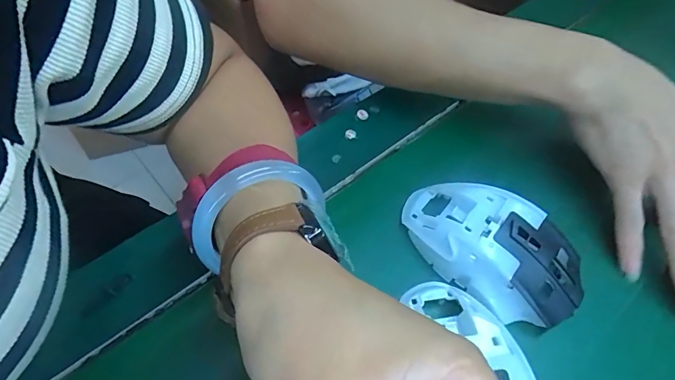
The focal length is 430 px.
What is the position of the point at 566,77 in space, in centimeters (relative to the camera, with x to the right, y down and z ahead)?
(14.7, -7.2, 27.2)

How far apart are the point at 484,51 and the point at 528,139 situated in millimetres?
100

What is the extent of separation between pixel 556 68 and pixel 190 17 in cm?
23.1

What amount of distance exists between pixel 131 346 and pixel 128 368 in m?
0.012

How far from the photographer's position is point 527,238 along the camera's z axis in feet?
0.828

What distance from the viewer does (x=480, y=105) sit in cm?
35.1

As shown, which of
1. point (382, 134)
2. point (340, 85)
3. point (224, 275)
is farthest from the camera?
point (340, 85)

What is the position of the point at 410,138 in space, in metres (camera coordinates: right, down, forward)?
(0.058, -0.041, 0.341)

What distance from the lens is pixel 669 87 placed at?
278 millimetres

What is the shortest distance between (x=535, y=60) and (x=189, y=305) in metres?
0.270

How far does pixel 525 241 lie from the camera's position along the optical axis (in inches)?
9.92

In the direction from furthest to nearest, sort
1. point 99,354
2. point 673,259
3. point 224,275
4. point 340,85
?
1. point 340,85
2. point 673,259
3. point 99,354
4. point 224,275

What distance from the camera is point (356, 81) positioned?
0.524m

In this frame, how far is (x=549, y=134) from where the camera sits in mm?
339

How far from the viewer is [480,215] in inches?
10.54

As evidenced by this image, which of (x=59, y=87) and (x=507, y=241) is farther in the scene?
(x=507, y=241)

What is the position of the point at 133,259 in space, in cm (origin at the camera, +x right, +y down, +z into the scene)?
(-12.9, 4.4, 26.9)

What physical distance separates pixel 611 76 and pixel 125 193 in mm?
465

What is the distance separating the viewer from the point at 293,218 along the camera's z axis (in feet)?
0.565

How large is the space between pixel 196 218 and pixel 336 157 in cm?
13.9

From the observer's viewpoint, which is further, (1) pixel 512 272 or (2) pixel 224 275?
(1) pixel 512 272

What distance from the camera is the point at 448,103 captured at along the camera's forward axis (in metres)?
0.353

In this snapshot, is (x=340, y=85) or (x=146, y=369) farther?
(x=340, y=85)
